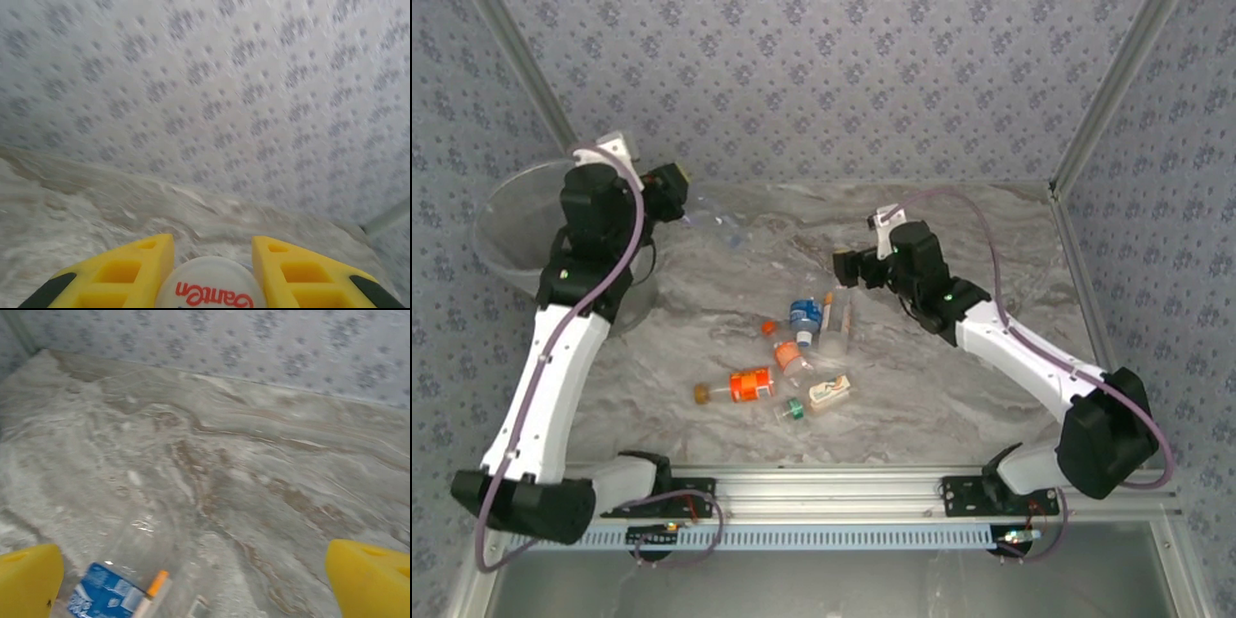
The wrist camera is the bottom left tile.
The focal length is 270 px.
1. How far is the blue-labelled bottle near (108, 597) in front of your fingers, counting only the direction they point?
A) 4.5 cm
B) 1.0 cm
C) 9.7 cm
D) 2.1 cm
C
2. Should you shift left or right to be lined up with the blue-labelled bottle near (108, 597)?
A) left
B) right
A
